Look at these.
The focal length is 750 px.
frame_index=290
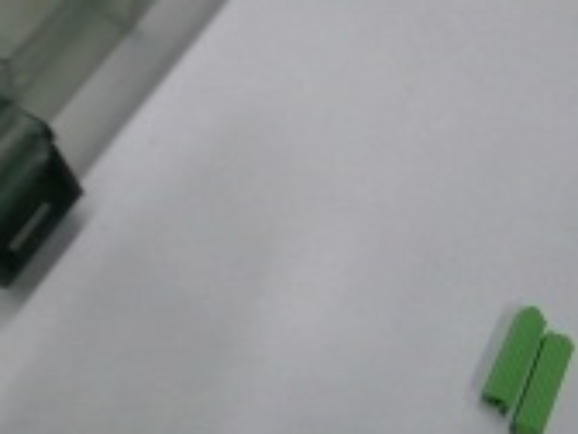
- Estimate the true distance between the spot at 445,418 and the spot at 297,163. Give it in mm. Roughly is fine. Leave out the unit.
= 67
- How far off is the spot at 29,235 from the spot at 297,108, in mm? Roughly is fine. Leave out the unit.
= 74
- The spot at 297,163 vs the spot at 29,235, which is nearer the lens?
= spot at 29,235
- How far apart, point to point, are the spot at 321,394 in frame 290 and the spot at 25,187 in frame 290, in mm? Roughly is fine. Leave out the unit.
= 76
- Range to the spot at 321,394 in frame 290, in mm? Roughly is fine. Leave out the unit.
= 161
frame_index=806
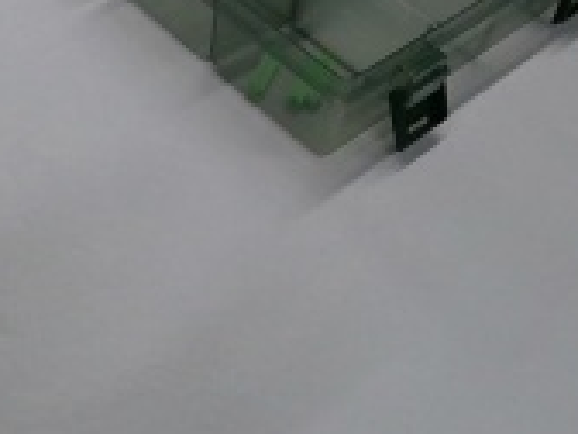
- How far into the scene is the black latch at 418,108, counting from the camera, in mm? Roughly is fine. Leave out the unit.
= 283
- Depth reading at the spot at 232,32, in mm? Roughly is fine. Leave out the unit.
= 279
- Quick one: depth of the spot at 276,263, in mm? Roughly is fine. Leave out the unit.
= 250
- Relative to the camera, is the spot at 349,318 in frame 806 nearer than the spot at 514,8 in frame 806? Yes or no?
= yes
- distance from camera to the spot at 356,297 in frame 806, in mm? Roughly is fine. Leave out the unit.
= 248
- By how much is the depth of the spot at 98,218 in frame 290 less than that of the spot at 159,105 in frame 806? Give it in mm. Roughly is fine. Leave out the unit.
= 125
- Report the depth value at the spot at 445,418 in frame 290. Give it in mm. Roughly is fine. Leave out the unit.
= 168
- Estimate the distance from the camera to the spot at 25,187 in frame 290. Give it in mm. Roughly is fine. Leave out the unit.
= 138
